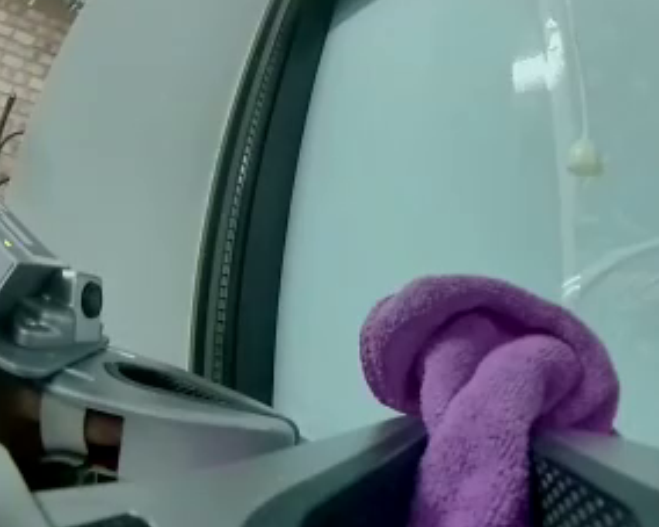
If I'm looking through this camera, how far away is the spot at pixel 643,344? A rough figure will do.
About 6 inches.
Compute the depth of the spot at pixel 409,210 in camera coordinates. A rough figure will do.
About 13 inches.
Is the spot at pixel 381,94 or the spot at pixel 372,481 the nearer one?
The spot at pixel 372,481.
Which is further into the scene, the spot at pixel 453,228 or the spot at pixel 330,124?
The spot at pixel 330,124.
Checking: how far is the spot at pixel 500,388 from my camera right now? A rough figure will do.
About 3 inches.
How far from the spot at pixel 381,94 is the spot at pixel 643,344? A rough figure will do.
About 15 inches.
